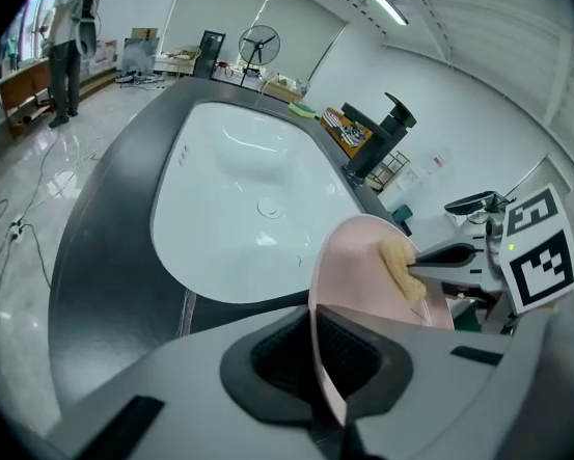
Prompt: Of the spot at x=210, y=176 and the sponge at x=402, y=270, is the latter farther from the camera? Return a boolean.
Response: false

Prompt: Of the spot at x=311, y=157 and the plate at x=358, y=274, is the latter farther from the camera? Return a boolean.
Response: false

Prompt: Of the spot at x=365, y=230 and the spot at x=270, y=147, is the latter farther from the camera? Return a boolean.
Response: true

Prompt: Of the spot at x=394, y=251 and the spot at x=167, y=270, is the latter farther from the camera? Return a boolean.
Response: false

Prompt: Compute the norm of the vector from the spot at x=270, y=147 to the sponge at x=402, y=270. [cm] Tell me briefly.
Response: Roughly 40.2 cm in a straight line.

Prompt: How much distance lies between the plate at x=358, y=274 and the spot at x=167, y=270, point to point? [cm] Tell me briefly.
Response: Roughly 17.8 cm.

